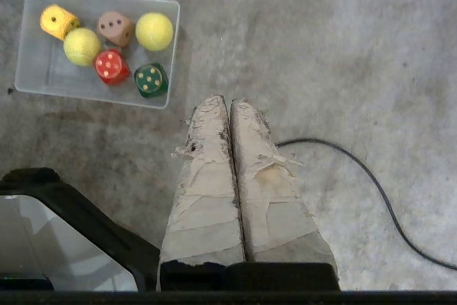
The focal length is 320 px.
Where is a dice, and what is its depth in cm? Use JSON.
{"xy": [115, 26], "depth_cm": 56.0}
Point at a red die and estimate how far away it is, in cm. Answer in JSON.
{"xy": [110, 64], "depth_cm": 56.0}
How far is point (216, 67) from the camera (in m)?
0.601
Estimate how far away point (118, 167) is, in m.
0.613
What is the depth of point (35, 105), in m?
0.622
